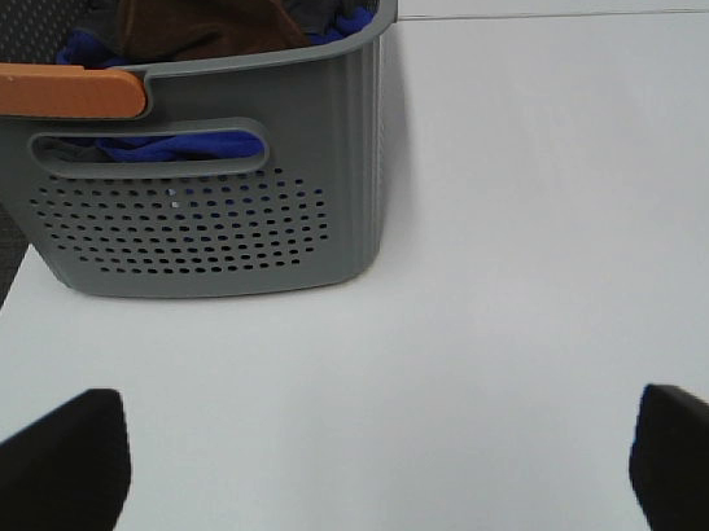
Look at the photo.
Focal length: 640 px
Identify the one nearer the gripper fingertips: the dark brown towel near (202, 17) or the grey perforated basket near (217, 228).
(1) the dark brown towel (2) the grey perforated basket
(2)
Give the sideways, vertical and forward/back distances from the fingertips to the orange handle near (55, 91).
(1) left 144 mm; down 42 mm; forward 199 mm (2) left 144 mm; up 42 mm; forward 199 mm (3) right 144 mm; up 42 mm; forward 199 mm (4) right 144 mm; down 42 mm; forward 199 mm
(2)
